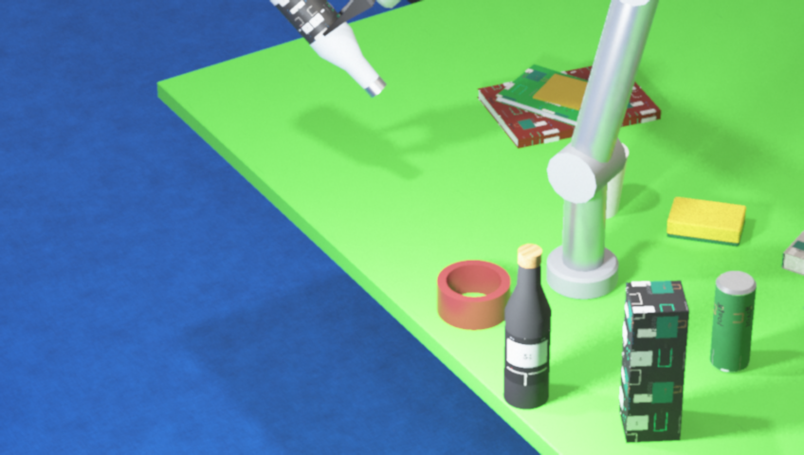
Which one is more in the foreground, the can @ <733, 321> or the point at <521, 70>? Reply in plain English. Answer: Of the can @ <733, 321> and the point at <521, 70>, the camera is closer to the can @ <733, 321>.
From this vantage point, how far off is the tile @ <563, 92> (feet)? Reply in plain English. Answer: Along the camera's viewing axis, the tile @ <563, 92> is 12.6 feet out.
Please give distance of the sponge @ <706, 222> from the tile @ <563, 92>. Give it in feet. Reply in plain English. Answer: The distance of the sponge @ <706, 222> from the tile @ <563, 92> is about 1.3 feet.
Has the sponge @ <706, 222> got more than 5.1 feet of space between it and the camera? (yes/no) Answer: yes
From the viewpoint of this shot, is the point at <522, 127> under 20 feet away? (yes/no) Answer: yes
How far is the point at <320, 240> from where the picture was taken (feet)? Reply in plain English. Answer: The camera is separated from the point at <320, 240> by 11.7 feet.
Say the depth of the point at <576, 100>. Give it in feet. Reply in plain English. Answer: The camera sees the point at <576, 100> at a depth of 12.5 feet.
